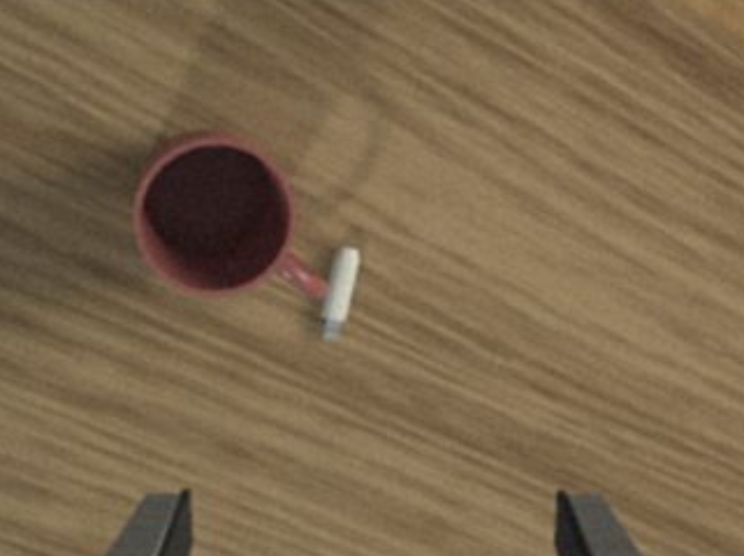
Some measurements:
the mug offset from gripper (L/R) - 8.6 centimetres to the left
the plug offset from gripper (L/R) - 1.9 centimetres to the left
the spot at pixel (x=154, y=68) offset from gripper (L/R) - 11.8 centimetres to the left
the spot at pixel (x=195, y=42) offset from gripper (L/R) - 9.6 centimetres to the left
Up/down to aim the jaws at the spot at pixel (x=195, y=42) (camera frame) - up
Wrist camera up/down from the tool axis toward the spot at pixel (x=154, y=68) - up
